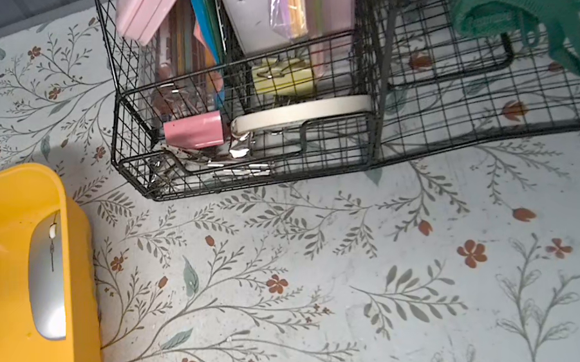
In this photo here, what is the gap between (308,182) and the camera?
14.28 inches

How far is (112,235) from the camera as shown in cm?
36.5

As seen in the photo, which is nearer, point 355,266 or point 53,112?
point 355,266

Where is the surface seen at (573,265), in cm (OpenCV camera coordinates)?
(16.6, 5.2, 31.8)

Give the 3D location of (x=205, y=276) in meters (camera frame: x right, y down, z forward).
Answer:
(-0.070, 0.072, 0.340)

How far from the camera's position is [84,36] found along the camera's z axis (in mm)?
485

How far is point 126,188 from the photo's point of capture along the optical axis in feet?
1.268

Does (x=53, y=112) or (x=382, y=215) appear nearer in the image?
(x=382, y=215)

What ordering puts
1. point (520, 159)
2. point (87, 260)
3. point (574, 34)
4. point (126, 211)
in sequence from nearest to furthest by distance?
point (574, 34) < point (87, 260) < point (520, 159) < point (126, 211)

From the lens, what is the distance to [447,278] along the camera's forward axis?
322mm

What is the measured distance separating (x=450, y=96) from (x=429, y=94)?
0.046 ft

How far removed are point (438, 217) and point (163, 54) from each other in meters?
0.241

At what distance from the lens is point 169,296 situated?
33.5 cm

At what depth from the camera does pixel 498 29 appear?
279 millimetres

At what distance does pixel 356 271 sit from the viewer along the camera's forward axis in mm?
330

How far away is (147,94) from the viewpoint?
355 mm

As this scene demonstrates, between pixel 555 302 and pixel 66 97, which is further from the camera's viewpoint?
pixel 66 97

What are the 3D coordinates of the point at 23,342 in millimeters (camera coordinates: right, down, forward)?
(-233, 132, 325)

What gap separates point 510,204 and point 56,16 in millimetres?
517

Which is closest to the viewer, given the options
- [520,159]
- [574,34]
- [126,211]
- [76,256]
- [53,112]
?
[574,34]

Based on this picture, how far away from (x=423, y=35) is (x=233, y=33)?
152mm

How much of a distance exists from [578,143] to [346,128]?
145 millimetres

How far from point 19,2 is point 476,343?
0.584 metres
